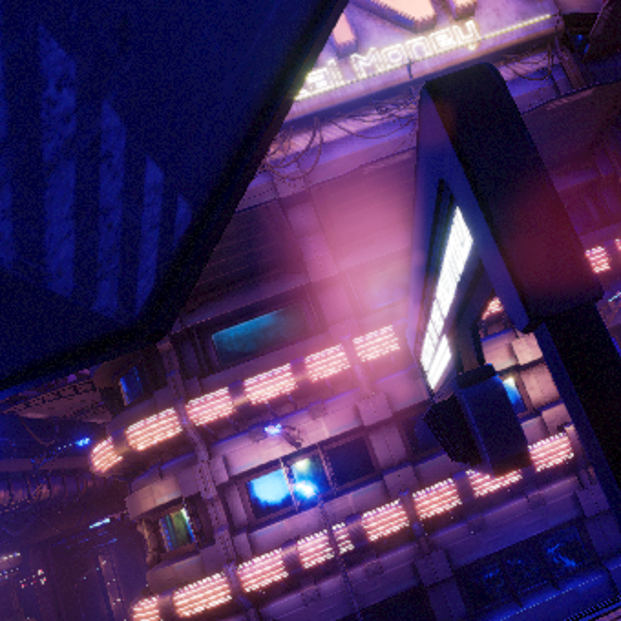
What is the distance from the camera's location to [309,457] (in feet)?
58.7

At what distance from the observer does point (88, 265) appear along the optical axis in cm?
288

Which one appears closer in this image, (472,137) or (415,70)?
(472,137)

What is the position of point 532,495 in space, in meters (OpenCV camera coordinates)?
(6.43, 5.34, 15.90)

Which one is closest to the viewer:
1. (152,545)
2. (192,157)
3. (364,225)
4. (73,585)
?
(192,157)

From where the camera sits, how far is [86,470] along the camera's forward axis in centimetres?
4290

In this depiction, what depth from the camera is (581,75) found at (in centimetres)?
1841

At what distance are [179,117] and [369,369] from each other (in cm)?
1503

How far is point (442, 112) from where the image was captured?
204 cm

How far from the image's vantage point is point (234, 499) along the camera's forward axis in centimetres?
1775

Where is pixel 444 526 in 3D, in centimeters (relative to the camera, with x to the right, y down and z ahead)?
(394, 623, 1634)

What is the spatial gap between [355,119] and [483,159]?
17.8 metres

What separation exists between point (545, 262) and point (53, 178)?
1873 mm

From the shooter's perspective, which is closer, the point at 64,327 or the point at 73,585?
the point at 64,327

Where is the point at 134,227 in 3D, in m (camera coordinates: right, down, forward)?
(-0.83, -0.41, 3.07)

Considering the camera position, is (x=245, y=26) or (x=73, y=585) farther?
(x=73, y=585)

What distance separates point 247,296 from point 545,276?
55.9 ft

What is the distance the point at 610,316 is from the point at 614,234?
3106 millimetres

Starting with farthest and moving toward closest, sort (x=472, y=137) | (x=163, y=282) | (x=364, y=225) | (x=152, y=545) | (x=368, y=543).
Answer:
(x=152, y=545) > (x=364, y=225) > (x=368, y=543) > (x=163, y=282) > (x=472, y=137)

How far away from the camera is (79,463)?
40.4 m

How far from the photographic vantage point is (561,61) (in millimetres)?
18626

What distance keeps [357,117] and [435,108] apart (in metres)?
18.1

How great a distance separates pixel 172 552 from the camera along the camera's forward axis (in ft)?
60.5
